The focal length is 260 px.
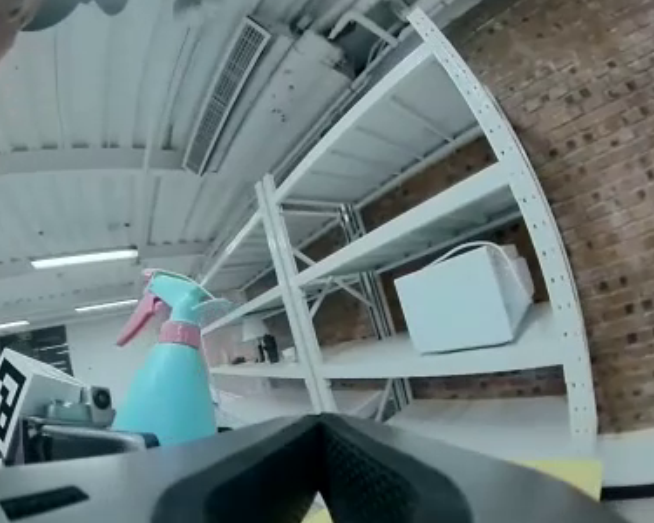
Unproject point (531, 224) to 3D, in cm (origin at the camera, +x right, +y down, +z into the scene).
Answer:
(45.0, -9.1, 50.3)

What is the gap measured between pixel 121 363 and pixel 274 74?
7.12m

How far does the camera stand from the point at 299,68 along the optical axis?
4.404 feet

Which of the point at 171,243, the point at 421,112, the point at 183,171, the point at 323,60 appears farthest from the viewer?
the point at 171,243

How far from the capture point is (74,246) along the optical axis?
2.69m

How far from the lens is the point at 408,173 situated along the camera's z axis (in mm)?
1393

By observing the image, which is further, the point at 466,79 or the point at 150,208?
the point at 150,208

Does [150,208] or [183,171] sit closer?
[183,171]

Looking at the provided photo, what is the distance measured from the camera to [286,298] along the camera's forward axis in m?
1.25

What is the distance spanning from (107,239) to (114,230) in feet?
0.92

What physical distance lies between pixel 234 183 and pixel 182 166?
0.83 meters

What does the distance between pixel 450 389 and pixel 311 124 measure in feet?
6.50

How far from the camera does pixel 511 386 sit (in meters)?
1.06

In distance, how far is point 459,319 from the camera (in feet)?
2.19

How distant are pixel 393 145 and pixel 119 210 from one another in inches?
116.20

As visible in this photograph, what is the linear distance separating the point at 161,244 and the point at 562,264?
4.49 m

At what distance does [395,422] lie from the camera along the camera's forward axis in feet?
4.02

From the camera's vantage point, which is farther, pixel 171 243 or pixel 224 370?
pixel 171 243

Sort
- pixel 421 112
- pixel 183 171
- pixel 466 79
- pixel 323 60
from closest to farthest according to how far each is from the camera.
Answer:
pixel 466 79 < pixel 421 112 < pixel 323 60 < pixel 183 171

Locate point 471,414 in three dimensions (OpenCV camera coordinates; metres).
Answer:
(0.704, 0.716, 1.051)

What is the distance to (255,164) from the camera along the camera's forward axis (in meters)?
2.13

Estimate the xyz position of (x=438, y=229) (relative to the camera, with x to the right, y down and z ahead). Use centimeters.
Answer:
(43.2, -12.9, 98.4)

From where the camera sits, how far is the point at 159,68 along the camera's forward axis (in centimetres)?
130.3
